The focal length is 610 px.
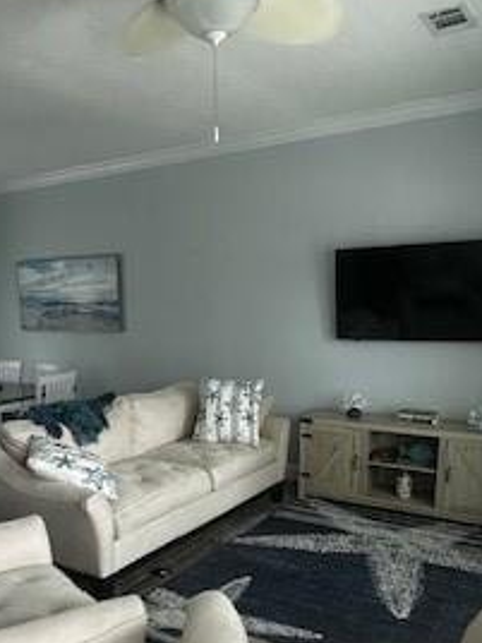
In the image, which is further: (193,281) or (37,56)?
(193,281)

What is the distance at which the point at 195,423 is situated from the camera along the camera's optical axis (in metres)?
4.41

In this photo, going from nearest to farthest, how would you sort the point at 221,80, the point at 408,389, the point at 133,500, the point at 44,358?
1. the point at 133,500
2. the point at 221,80
3. the point at 408,389
4. the point at 44,358

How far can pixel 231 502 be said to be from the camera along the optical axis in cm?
373

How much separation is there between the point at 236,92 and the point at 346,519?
269 cm

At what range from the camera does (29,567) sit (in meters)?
2.14

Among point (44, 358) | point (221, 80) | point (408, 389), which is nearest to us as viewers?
point (221, 80)

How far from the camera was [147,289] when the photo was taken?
5474 mm

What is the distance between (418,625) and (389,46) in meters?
2.72

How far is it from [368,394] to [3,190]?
168 inches

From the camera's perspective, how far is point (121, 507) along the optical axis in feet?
9.45

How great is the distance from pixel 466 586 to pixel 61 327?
174 inches

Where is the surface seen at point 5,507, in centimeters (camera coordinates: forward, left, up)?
(299, 125, -99)

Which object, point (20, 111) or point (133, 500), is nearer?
point (133, 500)

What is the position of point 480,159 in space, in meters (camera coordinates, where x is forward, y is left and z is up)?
(4.19, -1.45, 0.93)

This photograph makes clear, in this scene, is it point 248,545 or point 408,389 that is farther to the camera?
point 408,389

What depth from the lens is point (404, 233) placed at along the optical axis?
14.5 ft

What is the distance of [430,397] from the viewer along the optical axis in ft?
14.1

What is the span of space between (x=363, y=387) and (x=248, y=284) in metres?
1.22

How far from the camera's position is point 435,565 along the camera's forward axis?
3.25 m

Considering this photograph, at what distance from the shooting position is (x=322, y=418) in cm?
424

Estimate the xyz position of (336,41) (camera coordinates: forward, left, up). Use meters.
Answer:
(3.20, -0.42, 1.25)

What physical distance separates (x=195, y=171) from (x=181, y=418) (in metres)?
2.06
